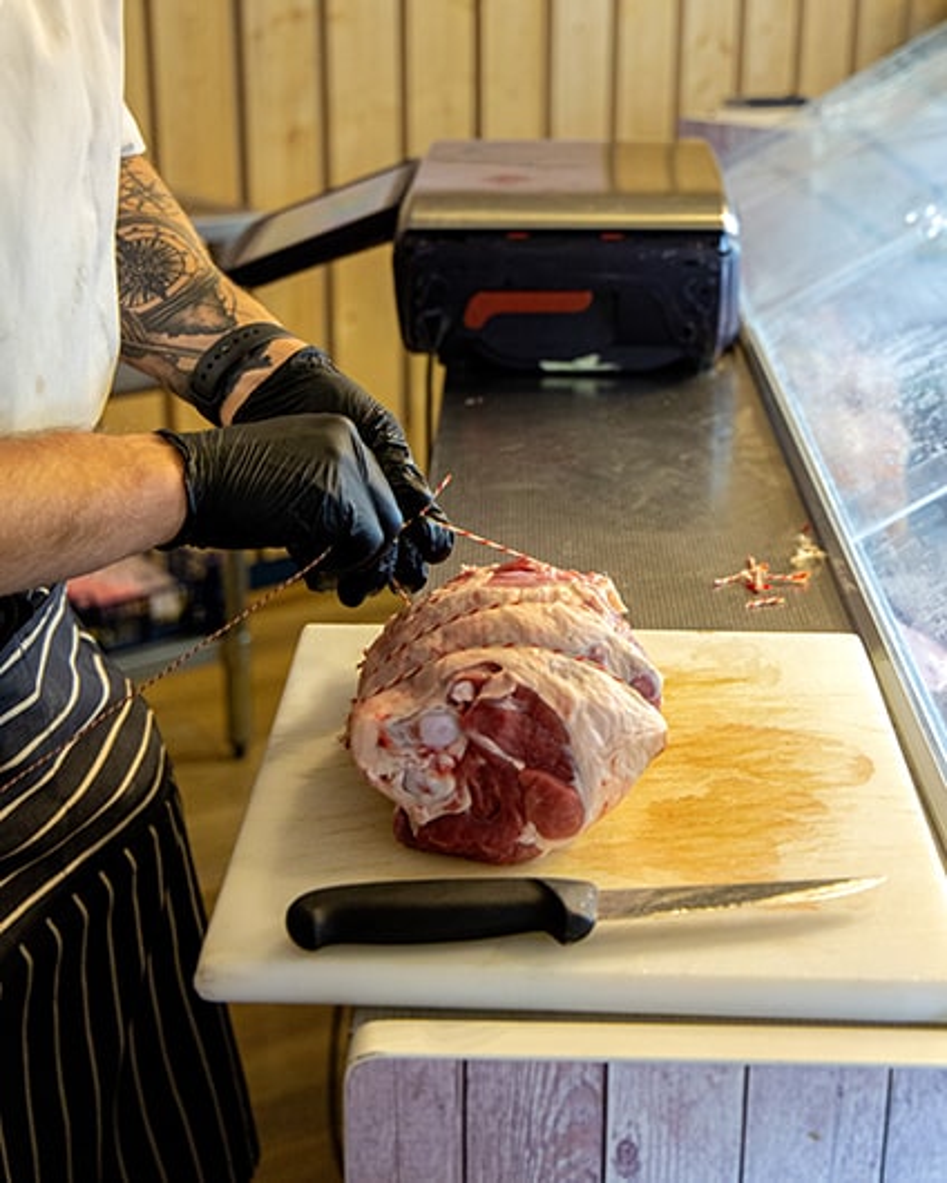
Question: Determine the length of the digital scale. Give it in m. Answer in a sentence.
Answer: The longest measurement of the digital scale is around 0.40m.

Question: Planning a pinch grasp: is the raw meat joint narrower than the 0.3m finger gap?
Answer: Yes.

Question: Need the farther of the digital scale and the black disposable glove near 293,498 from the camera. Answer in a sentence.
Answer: As for the digital scale and the black disposable glove near 293,498, the farther away is the digital scale.

